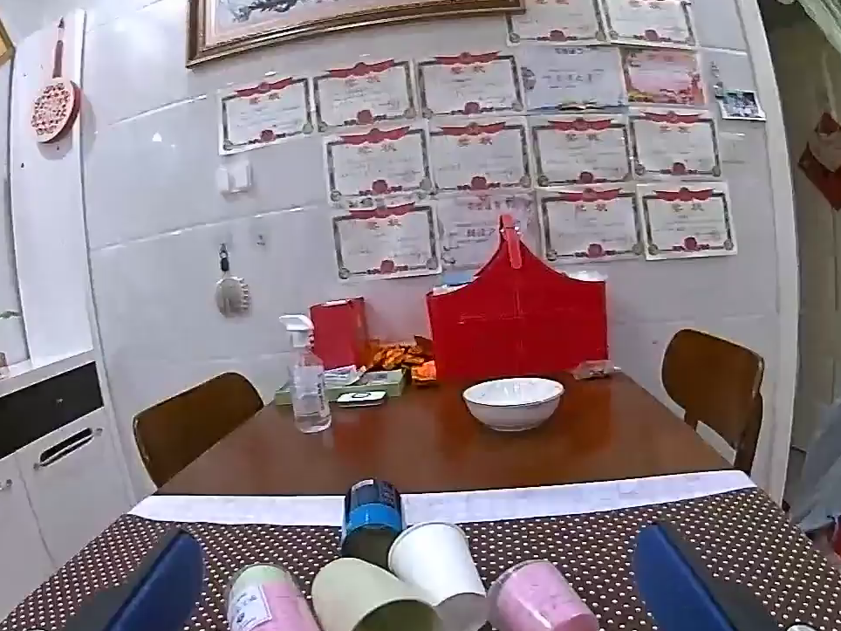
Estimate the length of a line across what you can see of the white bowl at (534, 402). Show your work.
Real size ≈ 15.2 cm
Edges: (466, 404), (558, 404)
Size in the image = 558 - 466 = 92 px
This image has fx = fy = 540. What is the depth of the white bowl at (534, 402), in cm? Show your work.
Distance = focal length * real size / size in the image = 540 * 15.2 / 92 = 89.2 cm
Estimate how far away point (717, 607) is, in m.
0.077
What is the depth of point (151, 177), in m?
1.418
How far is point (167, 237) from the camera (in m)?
1.456
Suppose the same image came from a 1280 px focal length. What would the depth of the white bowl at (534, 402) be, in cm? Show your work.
Distance = focal length * real size / size in the image = 1280 * 15.2 / 92 = 211.5 cm
